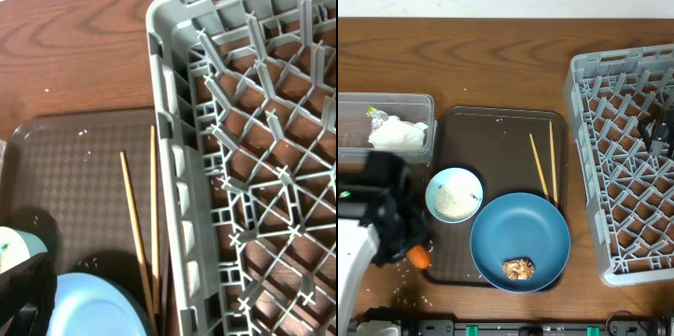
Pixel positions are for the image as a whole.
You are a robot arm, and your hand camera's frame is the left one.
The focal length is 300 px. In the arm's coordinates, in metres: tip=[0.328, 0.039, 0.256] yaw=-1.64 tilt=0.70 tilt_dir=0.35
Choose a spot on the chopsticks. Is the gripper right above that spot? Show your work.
Chopsticks: at (138, 238)
Where the gripper would land: (283, 243)
Offset right in the image ≈ -0.183 m
Offset up in the image ≈ 0.002 m
Image right, in the arm's axes = (cos(yaw), sin(yaw)) = (cos(-1.64), sin(-1.64)) = (-0.069, -0.998)
Image up, in the arm's axes = (-sin(yaw), cos(yaw)) = (0.998, -0.069)
Move = offset right × image right + offset up × image up = -0.183 × (-0.069, -0.998) + 0.002 × (0.998, -0.069) = (0.015, 0.182) m
Target = tip + move = (0.328, 0.039) + (0.015, 0.182) = (0.343, 0.221) m
Length of the move = √(0.015² + 0.182²) = 0.183 m
Lined up (within 0.02 m)? 0.183 ≥ 0.02, so no
